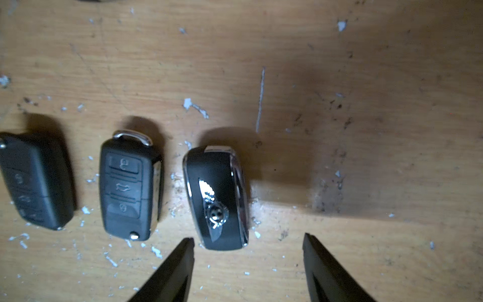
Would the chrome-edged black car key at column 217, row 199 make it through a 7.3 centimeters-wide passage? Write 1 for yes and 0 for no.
1
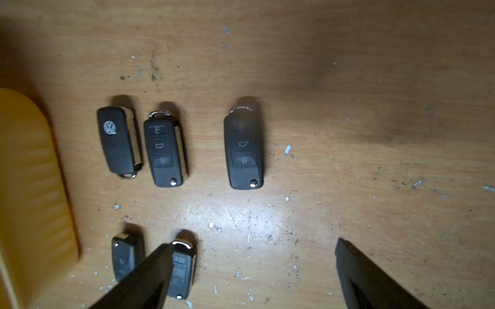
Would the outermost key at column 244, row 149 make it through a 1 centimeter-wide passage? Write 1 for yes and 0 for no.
0
